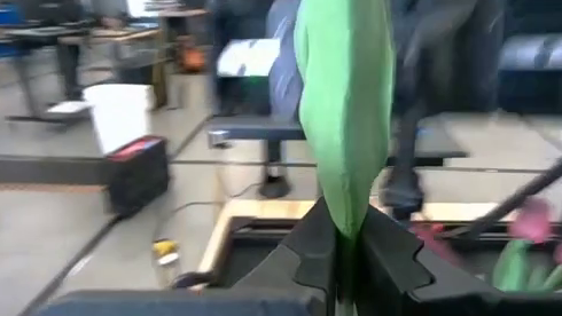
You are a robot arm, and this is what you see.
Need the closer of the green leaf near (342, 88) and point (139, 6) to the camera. The green leaf near (342, 88)
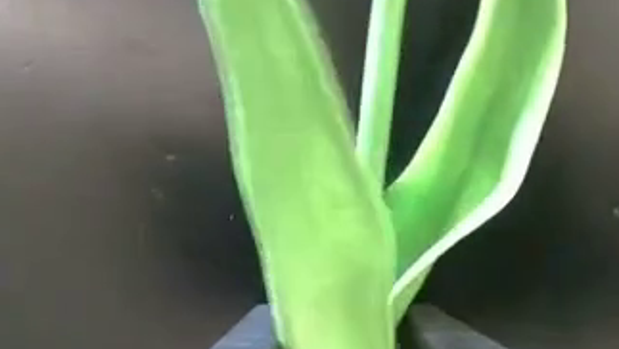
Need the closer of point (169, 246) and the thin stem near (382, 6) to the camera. The thin stem near (382, 6)
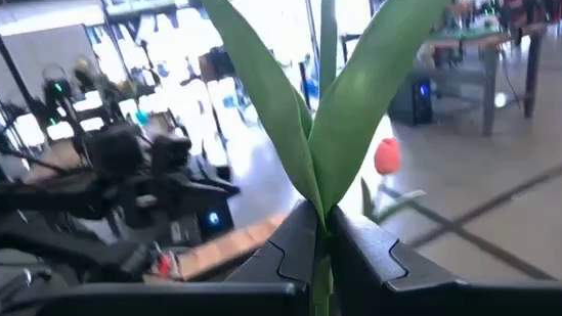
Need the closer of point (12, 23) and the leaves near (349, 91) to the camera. The leaves near (349, 91)
